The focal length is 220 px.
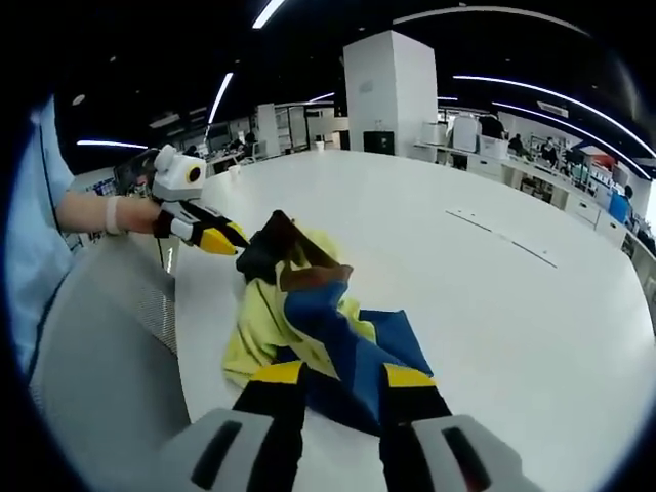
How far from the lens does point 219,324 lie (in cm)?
22.9

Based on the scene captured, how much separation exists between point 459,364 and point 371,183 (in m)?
0.590

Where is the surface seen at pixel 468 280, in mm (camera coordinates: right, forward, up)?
(181, 263, -23)

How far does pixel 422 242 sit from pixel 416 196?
248 mm

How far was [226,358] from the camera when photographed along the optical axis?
0.173 m

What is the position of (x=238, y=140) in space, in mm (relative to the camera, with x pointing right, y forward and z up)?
(-2584, 4478, 3159)

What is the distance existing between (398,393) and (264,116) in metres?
6.649

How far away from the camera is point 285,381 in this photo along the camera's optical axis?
85 mm

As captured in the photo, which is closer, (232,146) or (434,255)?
(434,255)

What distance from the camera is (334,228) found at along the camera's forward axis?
407mm

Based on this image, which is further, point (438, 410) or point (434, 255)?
point (434, 255)

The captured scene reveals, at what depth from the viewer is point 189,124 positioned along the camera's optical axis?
13.603 ft

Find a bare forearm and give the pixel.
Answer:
[87,212]

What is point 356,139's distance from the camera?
2861 millimetres

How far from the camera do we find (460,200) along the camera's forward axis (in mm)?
512

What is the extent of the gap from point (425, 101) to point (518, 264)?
3123 mm

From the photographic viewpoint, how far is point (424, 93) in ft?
7.059

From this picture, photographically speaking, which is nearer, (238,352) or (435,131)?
(238,352)
